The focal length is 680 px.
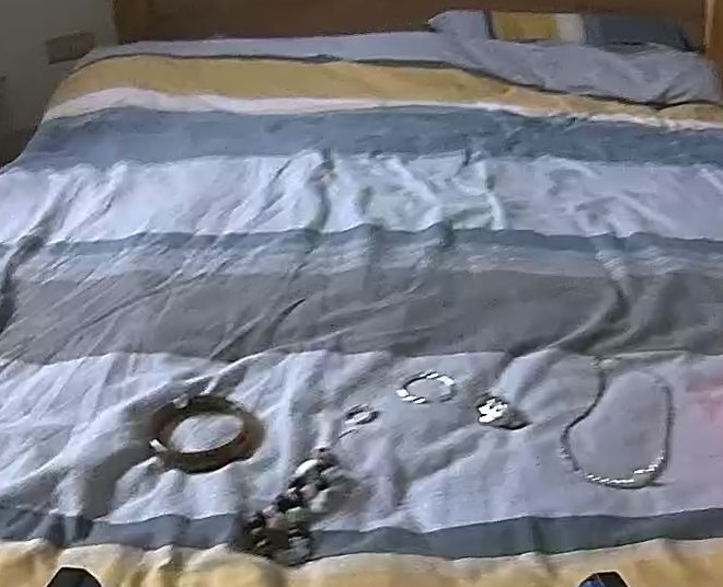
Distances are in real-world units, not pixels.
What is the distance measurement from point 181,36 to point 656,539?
1.892 meters

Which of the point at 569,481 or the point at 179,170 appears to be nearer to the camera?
the point at 569,481

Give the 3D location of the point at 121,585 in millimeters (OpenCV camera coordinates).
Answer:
(-135, 159, 333)

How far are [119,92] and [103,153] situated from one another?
33.8 centimetres

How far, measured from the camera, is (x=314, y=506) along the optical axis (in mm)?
393

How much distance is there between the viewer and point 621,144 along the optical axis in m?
1.157

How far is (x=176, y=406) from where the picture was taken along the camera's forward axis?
0.470 metres

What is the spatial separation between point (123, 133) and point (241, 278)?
75.7 cm

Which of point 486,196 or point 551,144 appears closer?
point 486,196

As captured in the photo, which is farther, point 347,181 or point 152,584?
point 347,181

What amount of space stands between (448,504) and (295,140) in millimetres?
872

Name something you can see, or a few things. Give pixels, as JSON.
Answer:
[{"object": "silver chain necklace", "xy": [616, 434]}]

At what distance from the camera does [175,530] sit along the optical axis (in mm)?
368

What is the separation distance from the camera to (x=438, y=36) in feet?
5.296

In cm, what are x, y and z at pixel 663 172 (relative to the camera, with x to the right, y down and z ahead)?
(48.5, -20.8, 100.6)

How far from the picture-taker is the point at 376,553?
35.7 centimetres

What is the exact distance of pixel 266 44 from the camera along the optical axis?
1603 mm

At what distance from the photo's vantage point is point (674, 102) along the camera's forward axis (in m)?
1.523
